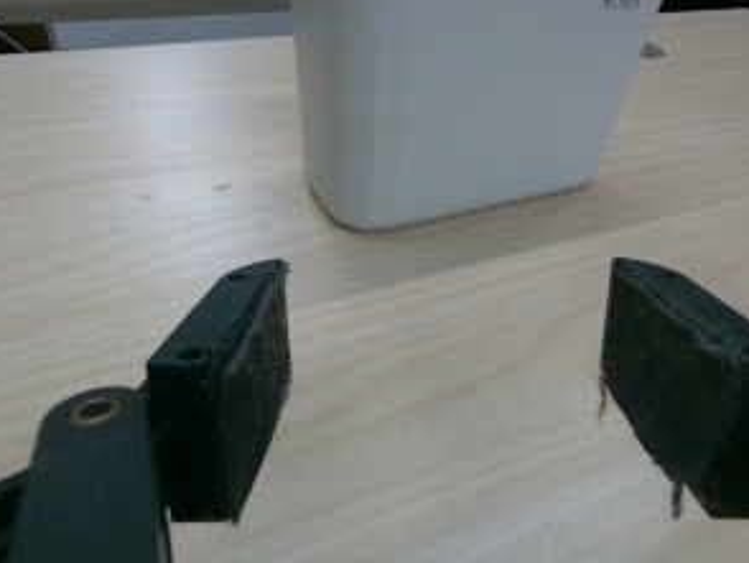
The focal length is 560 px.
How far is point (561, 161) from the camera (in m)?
0.25
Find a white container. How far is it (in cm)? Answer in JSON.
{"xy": [470, 47], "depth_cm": 19.2}
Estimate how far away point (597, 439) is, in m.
0.17
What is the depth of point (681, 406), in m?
0.08
